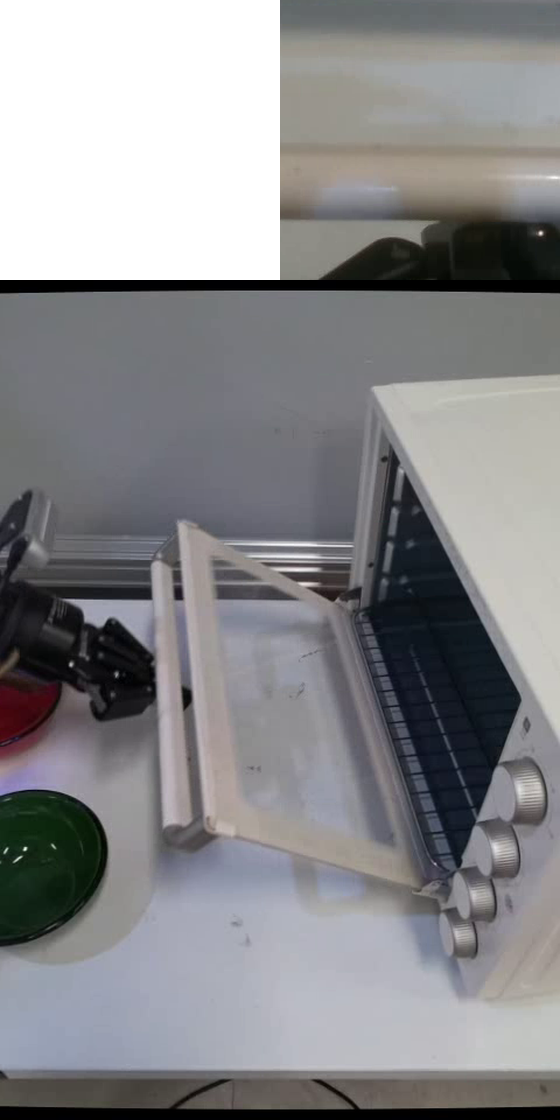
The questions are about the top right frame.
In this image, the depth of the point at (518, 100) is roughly thirty-six centimetres.
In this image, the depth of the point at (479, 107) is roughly thirty-six centimetres.
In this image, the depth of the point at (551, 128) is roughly thirty-six centimetres.
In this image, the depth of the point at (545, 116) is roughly thirty-six centimetres.
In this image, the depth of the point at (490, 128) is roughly thirty-five centimetres.
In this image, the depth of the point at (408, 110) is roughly thirty-six centimetres.
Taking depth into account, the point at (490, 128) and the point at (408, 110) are four centimetres apart.
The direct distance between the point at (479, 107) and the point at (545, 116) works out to three centimetres.
